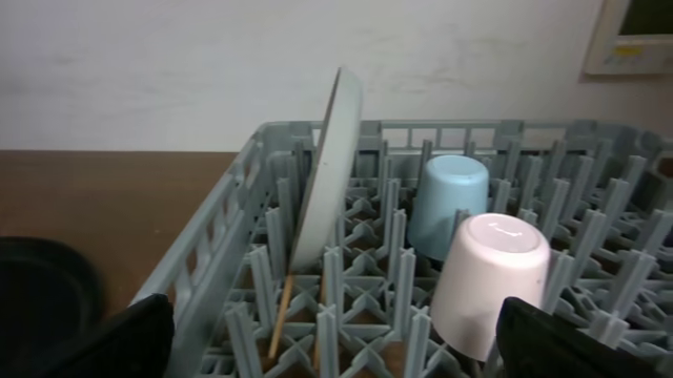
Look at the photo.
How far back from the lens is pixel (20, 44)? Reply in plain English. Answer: The z-distance from the camera to pixel (20, 44) is 58.8 cm.
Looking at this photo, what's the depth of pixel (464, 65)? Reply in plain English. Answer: The camera's distance to pixel (464, 65) comes out to 54.6 cm.
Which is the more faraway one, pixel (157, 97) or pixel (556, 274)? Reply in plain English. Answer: For pixel (157, 97) versus pixel (556, 274), the deeper object is pixel (157, 97).
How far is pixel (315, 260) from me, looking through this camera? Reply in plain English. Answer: The distance from the camera to pixel (315, 260) is 25.4 cm.
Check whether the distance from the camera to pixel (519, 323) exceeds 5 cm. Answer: Yes.
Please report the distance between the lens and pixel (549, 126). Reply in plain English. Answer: Looking through the camera, pixel (549, 126) is about 45.8 cm away.
